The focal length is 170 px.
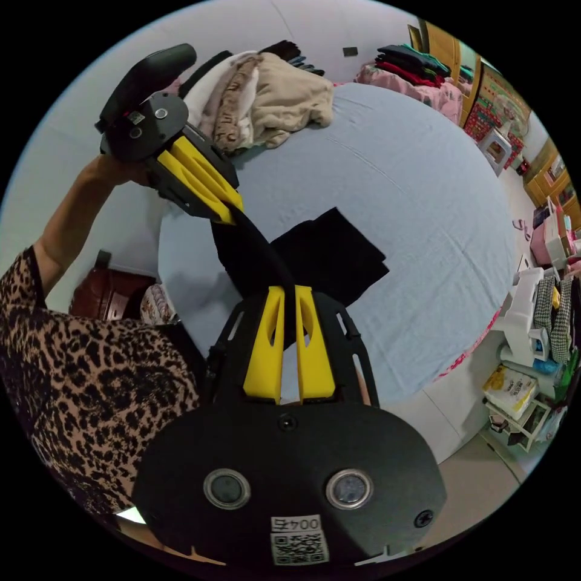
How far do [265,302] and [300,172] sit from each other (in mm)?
479

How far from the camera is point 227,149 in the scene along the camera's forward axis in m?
0.413

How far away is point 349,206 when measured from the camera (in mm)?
369

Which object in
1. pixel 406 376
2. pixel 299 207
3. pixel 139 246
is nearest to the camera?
pixel 406 376

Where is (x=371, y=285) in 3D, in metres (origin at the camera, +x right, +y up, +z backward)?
(0.186, 0.027, -0.350)

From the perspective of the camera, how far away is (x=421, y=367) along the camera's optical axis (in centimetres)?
30.1

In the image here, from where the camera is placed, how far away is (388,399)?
319 mm

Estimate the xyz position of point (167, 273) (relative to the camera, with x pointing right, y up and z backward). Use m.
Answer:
(-0.454, 0.090, -0.543)

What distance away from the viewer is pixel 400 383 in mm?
313

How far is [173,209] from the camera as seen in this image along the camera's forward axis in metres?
0.560

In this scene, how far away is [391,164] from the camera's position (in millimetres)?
334

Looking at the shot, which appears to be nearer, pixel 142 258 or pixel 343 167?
pixel 343 167

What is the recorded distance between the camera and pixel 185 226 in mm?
527

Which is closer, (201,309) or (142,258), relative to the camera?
(201,309)

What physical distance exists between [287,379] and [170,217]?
2.435 ft

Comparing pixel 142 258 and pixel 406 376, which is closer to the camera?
pixel 406 376

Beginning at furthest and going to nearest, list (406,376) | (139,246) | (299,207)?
(139,246)
(299,207)
(406,376)

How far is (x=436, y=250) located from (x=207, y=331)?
64.8cm

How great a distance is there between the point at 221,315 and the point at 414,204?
0.597 m

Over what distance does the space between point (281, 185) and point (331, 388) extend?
0.511 meters

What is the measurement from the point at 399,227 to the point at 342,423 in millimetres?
432

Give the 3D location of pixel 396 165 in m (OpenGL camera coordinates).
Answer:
(0.302, 0.368, -0.330)

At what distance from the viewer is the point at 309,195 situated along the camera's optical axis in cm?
40.0
